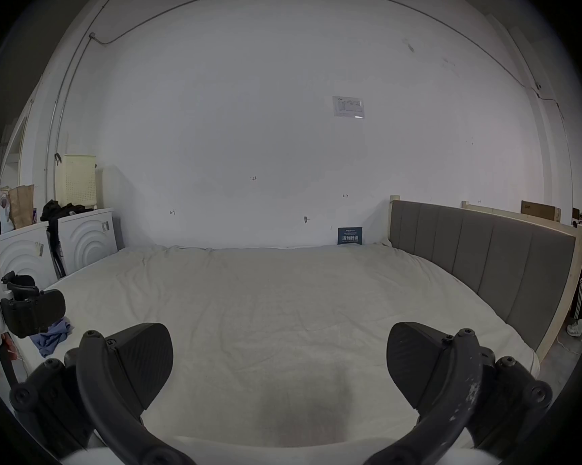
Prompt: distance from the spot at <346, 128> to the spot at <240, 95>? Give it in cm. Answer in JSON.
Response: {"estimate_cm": 77.7}

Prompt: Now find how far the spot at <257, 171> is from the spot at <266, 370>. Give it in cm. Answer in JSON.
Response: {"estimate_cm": 112.7}

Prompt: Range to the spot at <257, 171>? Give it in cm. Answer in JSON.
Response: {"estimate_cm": 120.5}

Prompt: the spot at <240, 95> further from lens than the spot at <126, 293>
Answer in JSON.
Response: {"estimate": true}

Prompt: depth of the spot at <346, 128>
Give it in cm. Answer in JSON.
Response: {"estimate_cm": 114.7}

